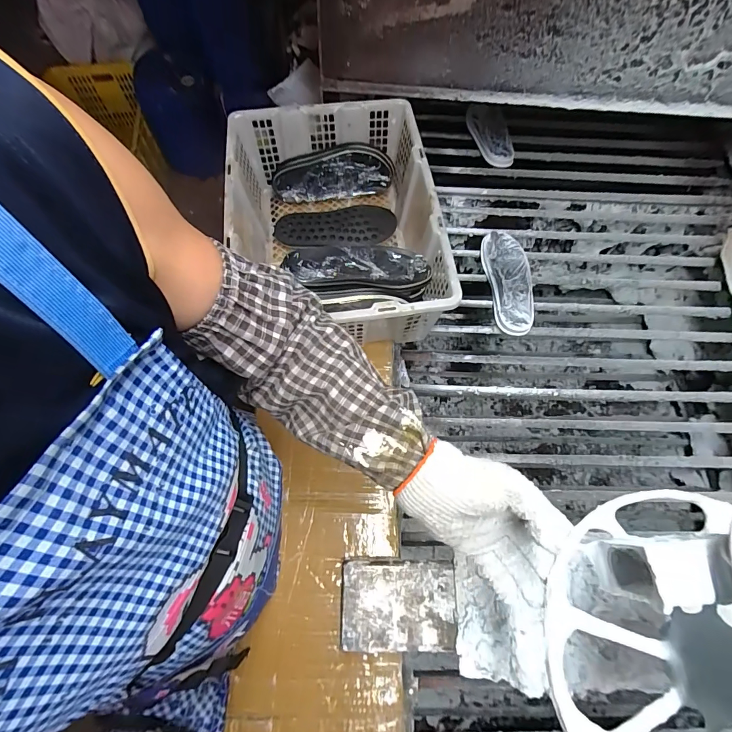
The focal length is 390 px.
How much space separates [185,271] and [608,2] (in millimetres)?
837

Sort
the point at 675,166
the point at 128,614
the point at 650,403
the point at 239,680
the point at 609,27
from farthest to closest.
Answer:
1. the point at 650,403
2. the point at 675,166
3. the point at 609,27
4. the point at 239,680
5. the point at 128,614

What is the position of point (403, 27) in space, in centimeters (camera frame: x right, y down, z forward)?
(6.6, -60.6, 69.7)

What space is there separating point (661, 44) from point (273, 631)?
45.63 inches

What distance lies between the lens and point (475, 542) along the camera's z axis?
14.09 inches

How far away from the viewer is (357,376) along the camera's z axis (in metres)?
0.375

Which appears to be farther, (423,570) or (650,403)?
(650,403)

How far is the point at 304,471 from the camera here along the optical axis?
0.628m

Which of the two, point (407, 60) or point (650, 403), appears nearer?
point (407, 60)

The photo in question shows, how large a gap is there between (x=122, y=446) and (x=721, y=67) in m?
1.122

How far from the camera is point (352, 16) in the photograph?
68.4 cm

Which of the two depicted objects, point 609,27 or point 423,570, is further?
point 609,27

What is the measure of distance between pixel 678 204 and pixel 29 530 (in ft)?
4.397

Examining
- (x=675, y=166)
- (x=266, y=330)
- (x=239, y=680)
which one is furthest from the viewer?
(x=675, y=166)

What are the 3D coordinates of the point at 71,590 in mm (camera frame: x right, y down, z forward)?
(-154, 117, 202)

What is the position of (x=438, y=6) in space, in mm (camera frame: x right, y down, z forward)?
(124, -614, 663)

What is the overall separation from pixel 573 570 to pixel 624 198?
3.047 feet

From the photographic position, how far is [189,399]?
0.882 feet

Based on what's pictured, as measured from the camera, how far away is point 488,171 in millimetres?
994

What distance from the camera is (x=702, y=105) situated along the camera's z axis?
78.3 centimetres

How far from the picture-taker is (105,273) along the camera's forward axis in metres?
0.202

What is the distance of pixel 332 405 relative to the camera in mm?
364

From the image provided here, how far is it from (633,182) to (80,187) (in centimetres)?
123.6
